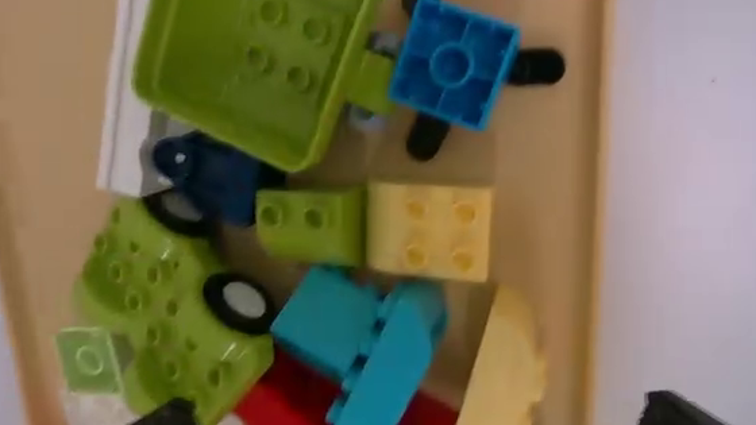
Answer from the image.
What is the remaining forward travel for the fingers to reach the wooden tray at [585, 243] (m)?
0.096 m.
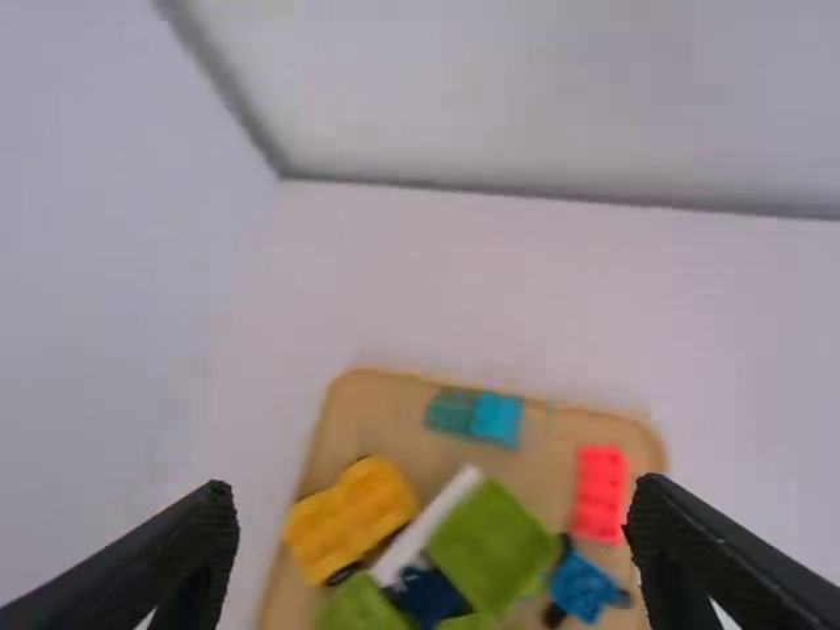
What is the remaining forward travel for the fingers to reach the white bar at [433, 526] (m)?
0.176 m.
